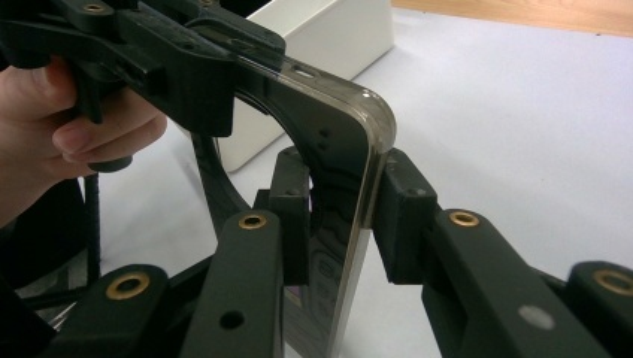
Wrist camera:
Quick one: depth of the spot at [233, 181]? 34.1 centimeters
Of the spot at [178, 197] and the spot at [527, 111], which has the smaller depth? The spot at [527, 111]
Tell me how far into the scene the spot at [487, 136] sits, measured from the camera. 27.0 centimeters
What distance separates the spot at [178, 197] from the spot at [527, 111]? 35.0 centimeters
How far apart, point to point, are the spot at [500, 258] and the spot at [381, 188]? 3.5 centimeters
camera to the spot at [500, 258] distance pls 6.1 centimeters
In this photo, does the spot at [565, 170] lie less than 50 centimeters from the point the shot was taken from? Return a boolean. True
